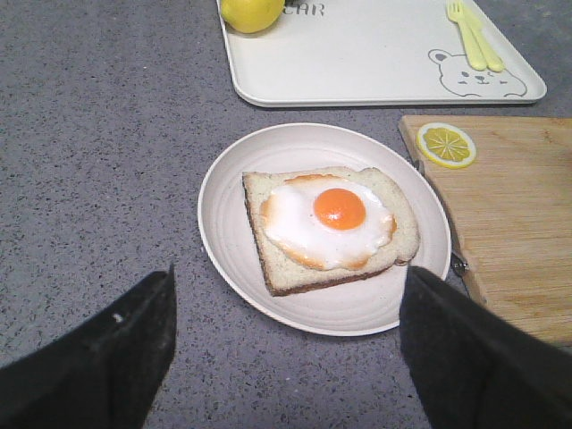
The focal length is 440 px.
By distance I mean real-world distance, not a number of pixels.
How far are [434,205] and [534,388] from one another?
0.313 meters

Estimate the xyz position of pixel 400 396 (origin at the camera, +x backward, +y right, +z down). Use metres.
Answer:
(-0.288, 0.074, 0.132)

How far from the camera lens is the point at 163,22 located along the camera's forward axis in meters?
0.510

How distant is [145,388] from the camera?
0.090m

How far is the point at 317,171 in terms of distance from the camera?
0.378m

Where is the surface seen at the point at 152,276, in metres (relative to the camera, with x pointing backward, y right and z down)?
(-0.099, -0.030, 0.019)

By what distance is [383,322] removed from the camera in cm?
30.4

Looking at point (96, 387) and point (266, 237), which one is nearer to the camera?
point (96, 387)

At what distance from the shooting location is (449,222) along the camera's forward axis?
0.378m

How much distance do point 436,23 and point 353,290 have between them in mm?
449

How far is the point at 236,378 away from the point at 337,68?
1.205ft

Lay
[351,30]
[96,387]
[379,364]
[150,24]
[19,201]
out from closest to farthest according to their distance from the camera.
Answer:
[96,387] < [379,364] < [19,201] < [150,24] < [351,30]

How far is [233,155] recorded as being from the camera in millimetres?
369

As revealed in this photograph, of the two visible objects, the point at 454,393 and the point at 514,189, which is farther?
the point at 514,189

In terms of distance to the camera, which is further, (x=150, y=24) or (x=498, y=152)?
(x=150, y=24)

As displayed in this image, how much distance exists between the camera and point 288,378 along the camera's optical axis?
0.284 metres

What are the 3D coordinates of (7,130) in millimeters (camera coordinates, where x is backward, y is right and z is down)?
(-375, -237, -55)

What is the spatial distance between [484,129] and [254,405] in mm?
361

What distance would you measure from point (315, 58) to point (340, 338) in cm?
33.7

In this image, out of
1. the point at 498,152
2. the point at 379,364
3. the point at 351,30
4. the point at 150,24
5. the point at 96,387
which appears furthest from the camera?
the point at 351,30

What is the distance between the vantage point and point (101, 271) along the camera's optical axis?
309 mm

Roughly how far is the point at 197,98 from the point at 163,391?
0.903 ft

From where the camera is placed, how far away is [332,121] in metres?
0.452
